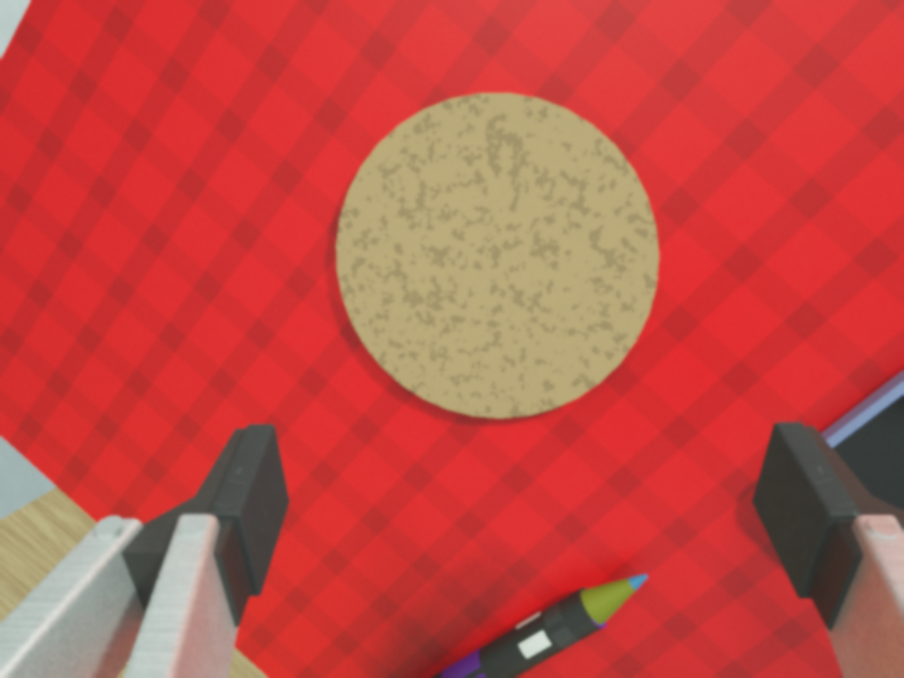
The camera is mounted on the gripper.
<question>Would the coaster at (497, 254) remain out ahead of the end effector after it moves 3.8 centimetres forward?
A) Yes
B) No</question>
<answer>A)</answer>
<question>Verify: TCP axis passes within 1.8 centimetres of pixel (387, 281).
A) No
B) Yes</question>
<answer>A)</answer>
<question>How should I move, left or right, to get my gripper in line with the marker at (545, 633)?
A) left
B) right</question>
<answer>B)</answer>
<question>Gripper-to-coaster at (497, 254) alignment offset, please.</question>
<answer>0.3 centimetres to the left / 1.7 centimetres up</answer>
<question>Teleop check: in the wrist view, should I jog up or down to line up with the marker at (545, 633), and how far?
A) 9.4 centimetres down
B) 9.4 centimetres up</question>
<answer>A)</answer>
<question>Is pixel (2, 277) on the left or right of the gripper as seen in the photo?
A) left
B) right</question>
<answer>A)</answer>
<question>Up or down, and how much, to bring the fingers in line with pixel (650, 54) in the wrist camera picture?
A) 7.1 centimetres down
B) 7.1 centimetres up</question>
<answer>B)</answer>
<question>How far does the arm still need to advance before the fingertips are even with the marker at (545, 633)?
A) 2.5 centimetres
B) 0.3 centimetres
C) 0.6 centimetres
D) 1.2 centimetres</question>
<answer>A)</answer>
